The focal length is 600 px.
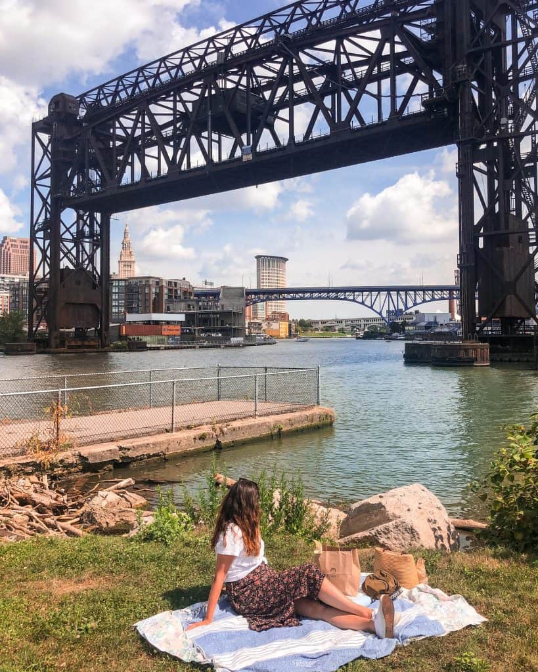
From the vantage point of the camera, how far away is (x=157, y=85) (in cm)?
6122

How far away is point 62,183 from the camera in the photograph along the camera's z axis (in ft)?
229

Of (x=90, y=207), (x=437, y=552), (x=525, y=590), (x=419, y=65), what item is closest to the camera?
(x=525, y=590)

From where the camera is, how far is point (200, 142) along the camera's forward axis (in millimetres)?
59750

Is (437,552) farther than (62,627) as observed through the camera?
Yes

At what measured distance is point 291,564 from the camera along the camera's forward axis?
620 centimetres

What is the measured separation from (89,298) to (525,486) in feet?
225

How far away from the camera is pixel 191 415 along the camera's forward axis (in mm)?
17047

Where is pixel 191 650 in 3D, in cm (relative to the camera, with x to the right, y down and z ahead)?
(-57, 231, 438)

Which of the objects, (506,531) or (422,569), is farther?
(506,531)

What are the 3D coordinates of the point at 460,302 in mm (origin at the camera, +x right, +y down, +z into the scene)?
(15717, -2772, 48969)

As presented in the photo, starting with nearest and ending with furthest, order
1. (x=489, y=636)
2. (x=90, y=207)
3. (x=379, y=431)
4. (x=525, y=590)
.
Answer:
1. (x=489, y=636)
2. (x=525, y=590)
3. (x=379, y=431)
4. (x=90, y=207)

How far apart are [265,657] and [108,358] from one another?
62.3 metres

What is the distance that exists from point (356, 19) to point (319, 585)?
173 feet

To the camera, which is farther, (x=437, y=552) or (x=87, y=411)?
(x=87, y=411)

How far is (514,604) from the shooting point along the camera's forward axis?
5.03 m

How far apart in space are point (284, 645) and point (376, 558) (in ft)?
4.59

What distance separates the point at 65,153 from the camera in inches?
2717

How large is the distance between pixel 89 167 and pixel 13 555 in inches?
2700

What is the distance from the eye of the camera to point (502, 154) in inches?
1909

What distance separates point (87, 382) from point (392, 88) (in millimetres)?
33000

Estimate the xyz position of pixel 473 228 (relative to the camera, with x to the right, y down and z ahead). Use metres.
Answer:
(16.47, -8.63, 48.03)

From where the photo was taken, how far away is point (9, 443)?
1229cm
